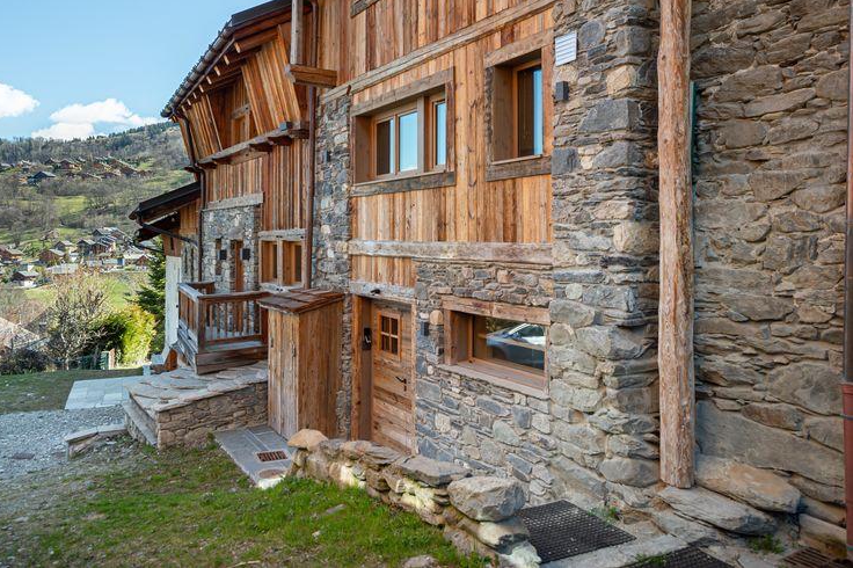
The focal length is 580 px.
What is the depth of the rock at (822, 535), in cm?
365.6
